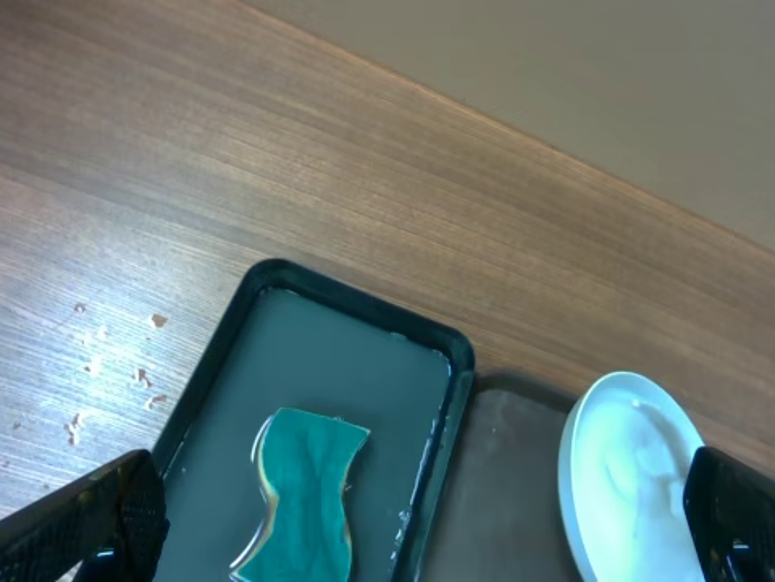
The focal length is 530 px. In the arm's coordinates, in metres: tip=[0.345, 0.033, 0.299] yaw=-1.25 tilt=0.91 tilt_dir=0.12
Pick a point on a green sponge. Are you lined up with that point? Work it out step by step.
Green sponge: at (307, 445)
Spot straight below the gripper: (314, 516)
Gap right in the image ≈ -0.009 m
Gap up in the image ≈ 0.045 m
Image right, in the arm's axes = (cos(yaw), sin(yaw)) = (cos(-1.25), sin(-1.25)) = (0.315, -0.949)
Image up, in the arm's axes = (-sin(yaw), cos(yaw)) = (0.949, 0.315)
Move = gap right × image right + gap up × image up = -0.009 × (0.315, -0.949) + 0.045 × (0.949, 0.315) = (0.040, 0.023) m
Target = tip + move = (0.345, 0.033) + (0.040, 0.023) = (0.385, 0.056) m
Length of the move = √(0.040² + 0.023²) = 0.046 m
Lined up (within 0.02 m)? 0.046 ≥ 0.02, so no
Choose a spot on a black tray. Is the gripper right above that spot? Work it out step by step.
Black tray: at (322, 350)
Spot straight below the gripper: (314, 516)
Gap right in the image ≈ -0.004 m
Gap up in the image ≈ 0.122 m
Image right, in the arm's axes = (cos(yaw), sin(yaw)) = (cos(-1.25), sin(-1.25)) = (0.315, -0.949)
Image up, in the arm's axes = (-sin(yaw), cos(yaw)) = (0.949, 0.315)
Move = gap right × image right + gap up × image up = -0.004 × (0.315, -0.949) + 0.122 × (0.949, 0.315) = (0.115, 0.042) m
Target = tip + move = (0.345, 0.033) + (0.115, 0.042) = (0.460, 0.075) m
Length of the move = √(0.115² + 0.042²) = 0.122 m
Lined up (within 0.02 m)? 0.122 ≥ 0.02, so no
